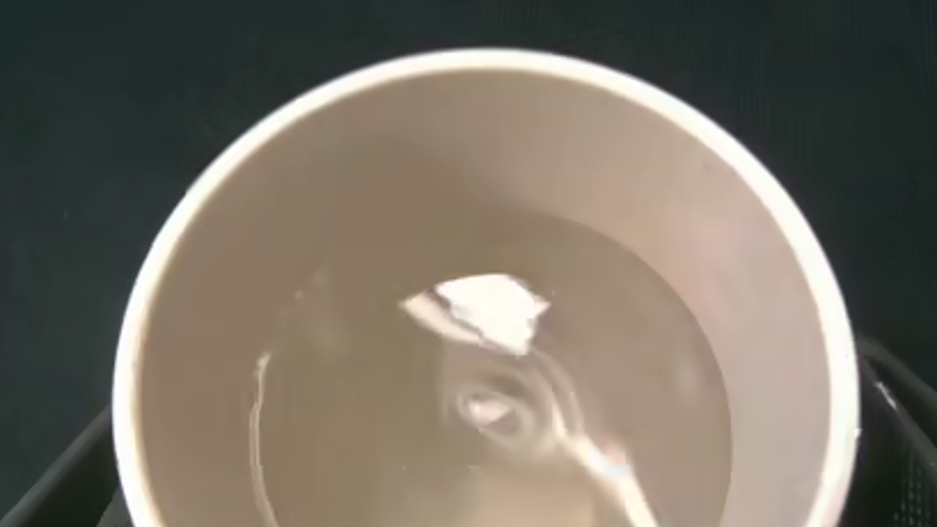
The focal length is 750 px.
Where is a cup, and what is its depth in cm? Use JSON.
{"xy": [445, 136], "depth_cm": 9.6}
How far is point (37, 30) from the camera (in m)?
0.214
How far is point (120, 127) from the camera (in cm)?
20.3
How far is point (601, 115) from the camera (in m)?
0.092
